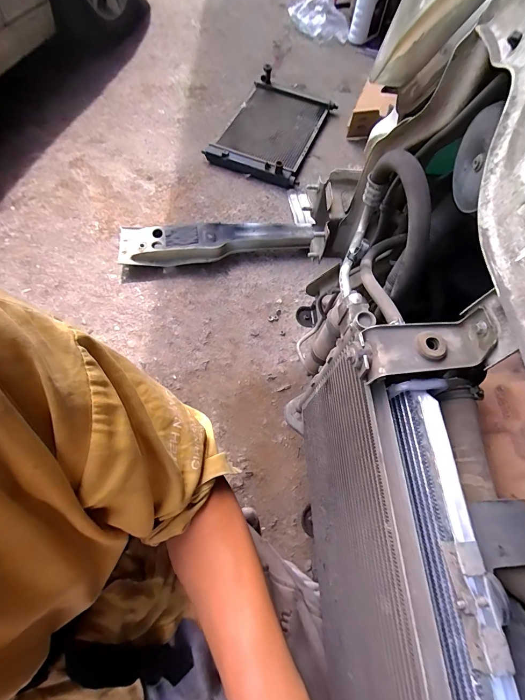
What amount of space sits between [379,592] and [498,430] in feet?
0.685

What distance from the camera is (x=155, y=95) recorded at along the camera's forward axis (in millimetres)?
1677

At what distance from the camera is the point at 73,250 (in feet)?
3.627

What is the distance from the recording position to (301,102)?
1.585m

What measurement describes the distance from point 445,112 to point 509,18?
0.069 meters

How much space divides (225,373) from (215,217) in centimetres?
65.8

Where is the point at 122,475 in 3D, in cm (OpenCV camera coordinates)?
(-8.3, 7.4, 19.3)

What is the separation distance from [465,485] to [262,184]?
130.7 centimetres

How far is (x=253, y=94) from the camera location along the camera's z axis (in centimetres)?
157.5

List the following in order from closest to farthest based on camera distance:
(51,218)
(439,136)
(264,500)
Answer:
(439,136) < (264,500) < (51,218)

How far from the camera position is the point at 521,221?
161 millimetres

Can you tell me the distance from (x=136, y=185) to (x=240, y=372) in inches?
35.60

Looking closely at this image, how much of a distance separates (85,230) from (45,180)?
301 millimetres

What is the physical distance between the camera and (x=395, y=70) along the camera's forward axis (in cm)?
28.1

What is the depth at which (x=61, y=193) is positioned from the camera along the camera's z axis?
122.0 cm

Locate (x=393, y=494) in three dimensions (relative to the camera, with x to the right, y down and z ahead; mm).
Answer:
(108, 118, 265)

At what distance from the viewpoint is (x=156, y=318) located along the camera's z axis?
39.56 inches

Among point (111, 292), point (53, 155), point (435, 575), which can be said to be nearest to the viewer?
point (435, 575)

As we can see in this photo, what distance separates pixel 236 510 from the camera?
30.7 cm

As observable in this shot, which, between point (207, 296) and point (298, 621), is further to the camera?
point (207, 296)

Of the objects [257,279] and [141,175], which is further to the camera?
[141,175]

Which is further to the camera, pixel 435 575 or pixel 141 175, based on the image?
pixel 141 175

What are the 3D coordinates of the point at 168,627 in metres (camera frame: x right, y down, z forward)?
(-0.115, 0.342, 0.403)
